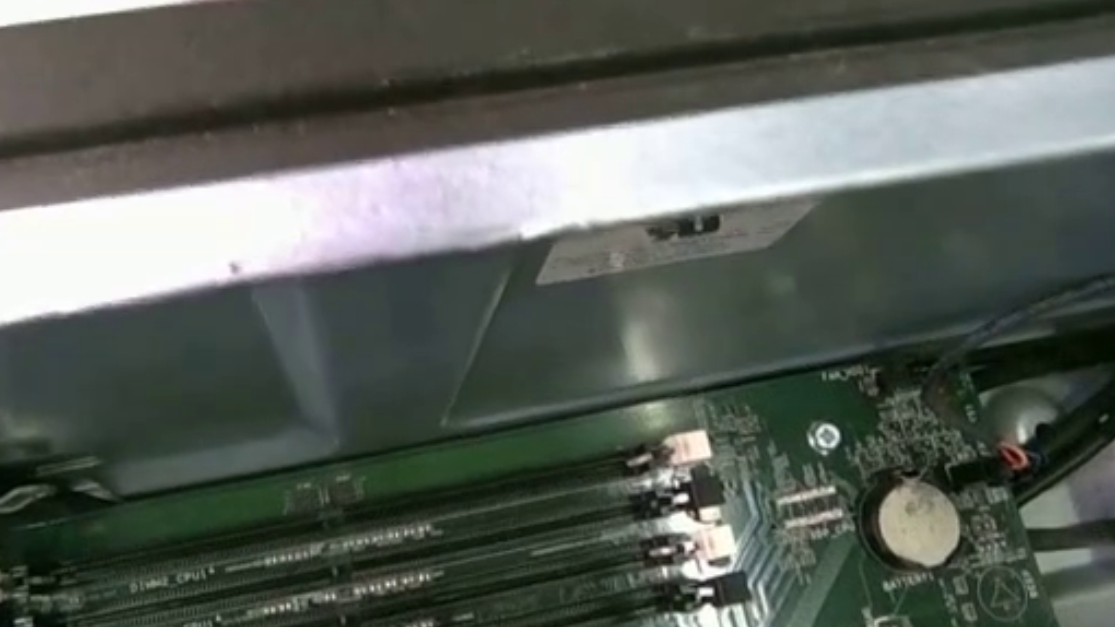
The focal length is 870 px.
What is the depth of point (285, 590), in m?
0.186
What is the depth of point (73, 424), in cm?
13.2
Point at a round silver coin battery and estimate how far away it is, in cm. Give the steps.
Location: (908, 521)
Edges: (866, 524), (958, 524)
Span in pixels = 958 - 866 = 92 px
Actual span ≈ 2.1 cm
Depth = focal length * actual span / span in pixels = 870 * 2.1 / 92 = 19.9 cm
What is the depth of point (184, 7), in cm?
5.3
